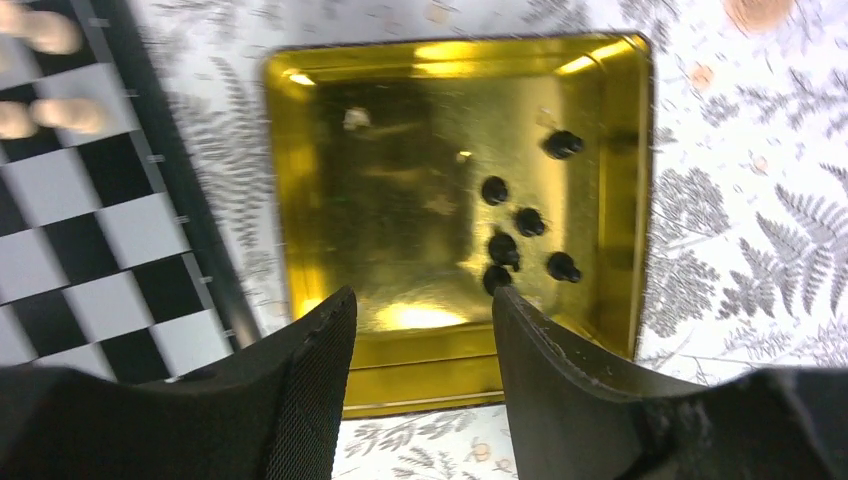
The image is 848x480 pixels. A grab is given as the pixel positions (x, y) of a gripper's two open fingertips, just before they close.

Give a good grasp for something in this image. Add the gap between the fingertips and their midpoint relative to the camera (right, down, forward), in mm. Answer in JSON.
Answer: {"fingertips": [[47, 94], [116, 133]], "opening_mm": 32, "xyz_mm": [-159, -60, 197]}

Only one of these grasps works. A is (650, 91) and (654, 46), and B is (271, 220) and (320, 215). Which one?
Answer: B

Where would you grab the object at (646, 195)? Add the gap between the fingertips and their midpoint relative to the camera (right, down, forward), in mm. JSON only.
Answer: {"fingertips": [[425, 18], [452, 91]], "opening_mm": 35, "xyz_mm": [5, -90, 205]}

